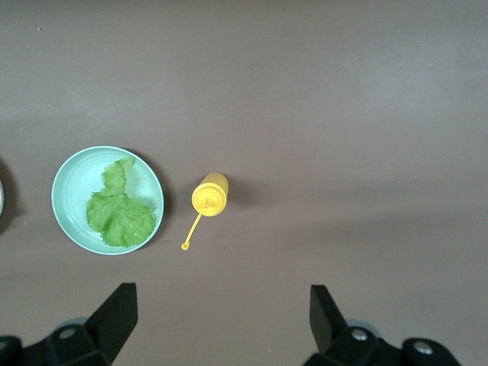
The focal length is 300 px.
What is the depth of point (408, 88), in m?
0.52
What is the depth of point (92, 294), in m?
0.58
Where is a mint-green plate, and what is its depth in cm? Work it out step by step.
Location: (72, 180)
Opposite edges: (51, 200), (164, 200)
Size in the image = 164 − 51 = 113 px
Physical size ≈ 20.1 cm
Depth = focal length × physical size ÷ size in the image = 300 × 20.1 ÷ 113 = 53.4 cm
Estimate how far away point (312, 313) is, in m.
0.14
